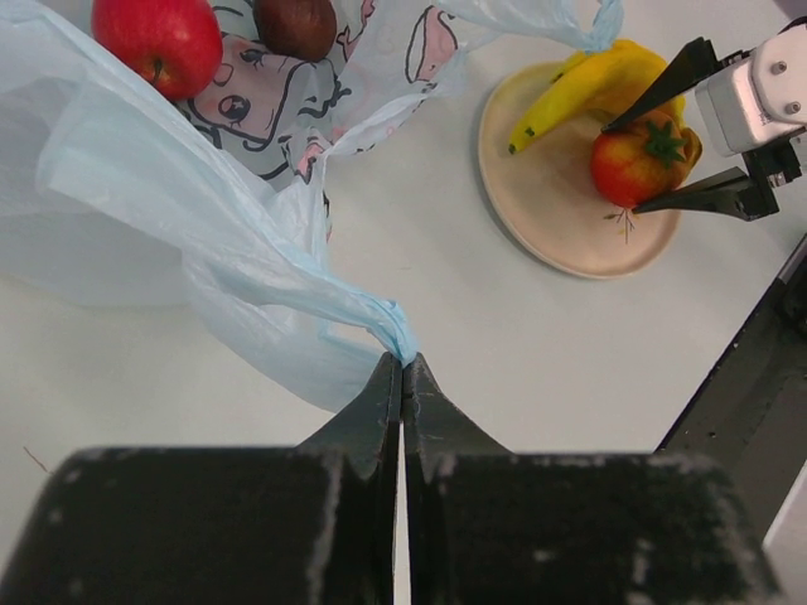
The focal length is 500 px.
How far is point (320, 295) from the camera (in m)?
0.159
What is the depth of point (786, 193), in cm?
52.8
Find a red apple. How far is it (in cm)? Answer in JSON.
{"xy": [156, 40], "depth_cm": 31.2}
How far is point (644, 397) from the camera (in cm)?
42.1
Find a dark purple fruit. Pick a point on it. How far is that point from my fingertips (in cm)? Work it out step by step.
Where the fingertips would meet: at (398, 360), depth ≈ 14.9 cm
Dark purple fruit: at (296, 23), depth ≈ 36.4 cm
Ahead = object depth - fingertip depth = 36.4 - 14.9 = 21.5 cm
Right of the fingertips ≈ -7.8 cm
Down from the fingertips ≈ -22.3 cm
Total distance = √(ahead² + right² + down²) = √(21.5² + (-7.8)² + (-22.3)²) = 31.9 cm
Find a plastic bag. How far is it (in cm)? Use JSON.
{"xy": [151, 214], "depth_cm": 17.5}
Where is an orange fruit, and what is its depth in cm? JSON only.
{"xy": [637, 160], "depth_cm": 39.3}
